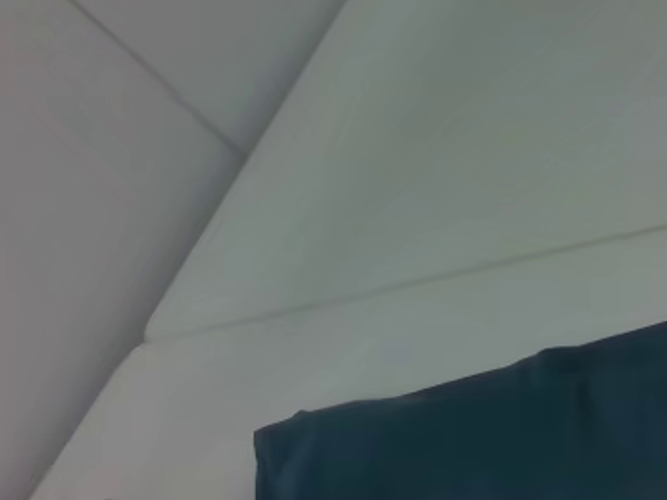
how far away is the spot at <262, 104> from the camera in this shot approx. 108.5cm
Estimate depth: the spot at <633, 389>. approx. 46.6cm
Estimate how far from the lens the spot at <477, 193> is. approx. 67.7cm
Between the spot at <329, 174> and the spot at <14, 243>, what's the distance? approx. 26.6cm
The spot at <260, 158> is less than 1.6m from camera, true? yep
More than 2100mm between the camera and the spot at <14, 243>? nope
